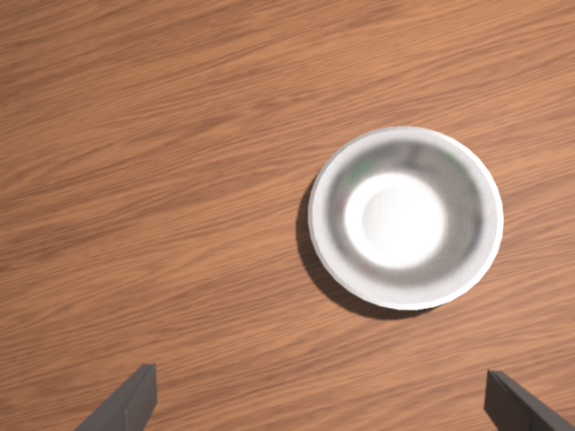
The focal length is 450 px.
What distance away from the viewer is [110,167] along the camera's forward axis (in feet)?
1.22

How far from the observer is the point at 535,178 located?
1.057ft

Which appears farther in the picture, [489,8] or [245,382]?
[489,8]

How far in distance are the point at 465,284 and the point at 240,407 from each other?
6.81 inches

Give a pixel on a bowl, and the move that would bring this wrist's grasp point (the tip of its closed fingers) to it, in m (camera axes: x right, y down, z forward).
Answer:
(405, 217), offset (0.075, -0.053, 0.180)

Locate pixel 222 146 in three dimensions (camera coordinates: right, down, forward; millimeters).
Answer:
(-53, -56, 363)

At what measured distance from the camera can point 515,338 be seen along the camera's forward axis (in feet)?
0.97

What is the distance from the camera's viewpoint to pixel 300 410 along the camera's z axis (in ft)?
1.00

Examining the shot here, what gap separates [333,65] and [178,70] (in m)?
0.13

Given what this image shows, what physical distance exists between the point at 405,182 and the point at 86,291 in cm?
25.8

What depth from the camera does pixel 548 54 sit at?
345 millimetres

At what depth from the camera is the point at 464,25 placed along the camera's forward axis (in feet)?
1.19

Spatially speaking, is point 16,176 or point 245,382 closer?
point 245,382

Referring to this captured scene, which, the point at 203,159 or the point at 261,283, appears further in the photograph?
the point at 203,159

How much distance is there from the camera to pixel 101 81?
1.301 feet

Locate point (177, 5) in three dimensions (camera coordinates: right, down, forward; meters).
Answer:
(-0.100, -0.190, 0.406)

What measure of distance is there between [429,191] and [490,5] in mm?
168

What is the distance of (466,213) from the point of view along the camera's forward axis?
313 mm
